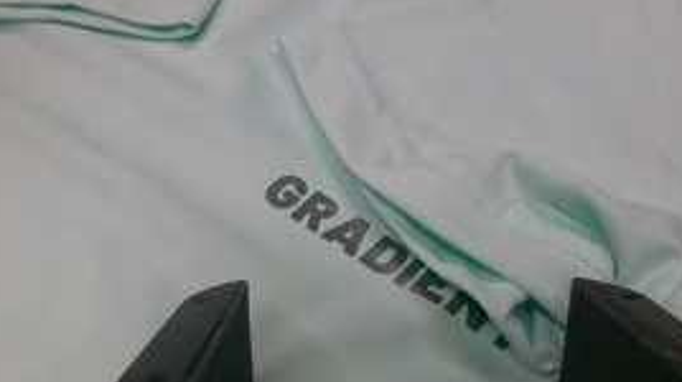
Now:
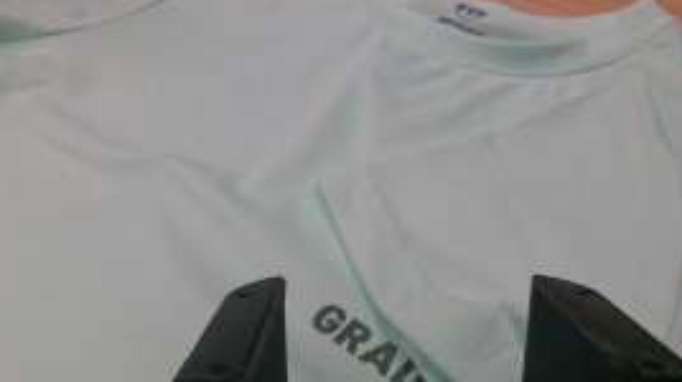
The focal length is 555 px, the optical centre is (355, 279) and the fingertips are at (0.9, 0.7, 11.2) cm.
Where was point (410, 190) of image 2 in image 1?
[390, 49]
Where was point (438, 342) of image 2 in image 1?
[428, 207]
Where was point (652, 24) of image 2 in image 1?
out of view
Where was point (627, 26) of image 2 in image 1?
out of view
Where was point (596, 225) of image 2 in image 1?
[616, 87]
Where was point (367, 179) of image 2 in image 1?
[338, 37]
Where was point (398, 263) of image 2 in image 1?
[373, 126]
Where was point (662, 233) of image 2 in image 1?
out of view
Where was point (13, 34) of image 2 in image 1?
out of view
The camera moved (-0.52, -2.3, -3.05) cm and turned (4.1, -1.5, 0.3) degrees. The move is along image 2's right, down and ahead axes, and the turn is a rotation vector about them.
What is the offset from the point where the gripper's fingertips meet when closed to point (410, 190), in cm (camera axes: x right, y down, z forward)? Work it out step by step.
Same point in image 1: (390, 49)
Lens distortion: small
Corrected for the turn = (390, 49) rotated by (-4.1, 1.5, -0.3) degrees = (402, 94)
Parallax in y = 94 - 190 = -96 px
Pixels from centre = 94 - 279 = -185 px
Depth = (focal length * move down - pixels from centre * move ahead) / parallax = (555 * (-2.3) - (-185) * (-3.05)) / (-96) = (-1276.5 - 564.25) / (-96) = -1840.75 / (-96) = 19.2 cm
Right of the camera = (x - centre x) * depth / focal length = (410 - 355) * 19.2 / 555 = 1.9 cm
Down from the camera = (y - centre y) * depth / focal length = (190 - 279) * 19.2 / 555 = -3.1 cm
Offset = (right, down, depth) - fingertips = (1.9, -3.1, 19.2) - (0.9, 0.7, 11.2) = (1.0, -3.8, 8.0) cm
Between the fingers? no
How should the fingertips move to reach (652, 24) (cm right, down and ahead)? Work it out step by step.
Same point in image 1: out of view, so can't triangulate
Depth ≈ 23.1 cm
Right of the camera ≈ 12.5 cm
Down from the camera ≈ -10.7 cm
Offset = (right, down, depth) - fingertips = (12.5, -10.7, 23.1) - (0.9, 0.7, 11.2) = (11.6, -11.4, 11.9) cm
Between the fingers? no
